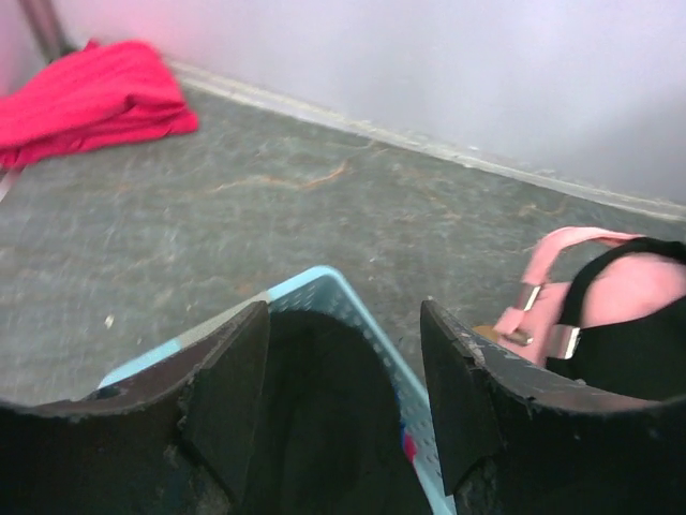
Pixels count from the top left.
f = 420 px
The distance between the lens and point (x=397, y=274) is 49 centimeters.
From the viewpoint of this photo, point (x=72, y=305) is 39 centimeters away.
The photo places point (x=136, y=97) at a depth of 45 centimeters.
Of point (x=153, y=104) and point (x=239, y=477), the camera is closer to point (x=239, y=477).
